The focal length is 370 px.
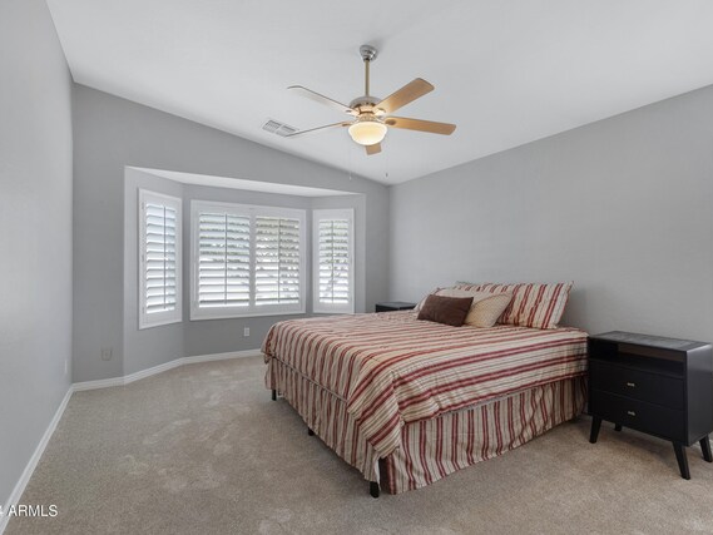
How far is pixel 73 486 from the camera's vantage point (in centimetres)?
217

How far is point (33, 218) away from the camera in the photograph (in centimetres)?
245

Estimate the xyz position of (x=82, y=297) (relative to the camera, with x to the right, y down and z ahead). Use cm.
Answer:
(-276, 30, 389)

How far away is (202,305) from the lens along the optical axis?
16.2 ft

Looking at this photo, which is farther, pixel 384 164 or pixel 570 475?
pixel 384 164

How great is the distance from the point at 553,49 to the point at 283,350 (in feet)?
9.62

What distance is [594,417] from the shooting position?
104 inches

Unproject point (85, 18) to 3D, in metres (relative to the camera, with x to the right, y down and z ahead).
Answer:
(-2.00, -1.85, 2.85)

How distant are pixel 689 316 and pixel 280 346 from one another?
3.12m

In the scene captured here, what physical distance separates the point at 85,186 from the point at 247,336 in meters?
2.54

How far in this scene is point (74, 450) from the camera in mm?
2608

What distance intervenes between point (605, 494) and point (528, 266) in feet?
7.01

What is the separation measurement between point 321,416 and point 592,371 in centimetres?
196

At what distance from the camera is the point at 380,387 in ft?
6.39

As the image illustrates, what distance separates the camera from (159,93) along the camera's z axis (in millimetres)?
3832

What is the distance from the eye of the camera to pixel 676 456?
2316 millimetres

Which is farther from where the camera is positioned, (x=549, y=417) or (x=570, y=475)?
(x=549, y=417)

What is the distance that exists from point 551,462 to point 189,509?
2.14 metres

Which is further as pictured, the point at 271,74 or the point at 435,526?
the point at 271,74

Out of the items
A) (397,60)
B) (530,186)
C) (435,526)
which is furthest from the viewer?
(530,186)

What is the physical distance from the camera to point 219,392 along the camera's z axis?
3.75 meters

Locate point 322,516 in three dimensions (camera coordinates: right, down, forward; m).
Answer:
(-0.17, 1.24, 1.87)

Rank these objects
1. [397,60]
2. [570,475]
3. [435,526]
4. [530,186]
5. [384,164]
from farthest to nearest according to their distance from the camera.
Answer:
1. [384,164]
2. [530,186]
3. [397,60]
4. [570,475]
5. [435,526]
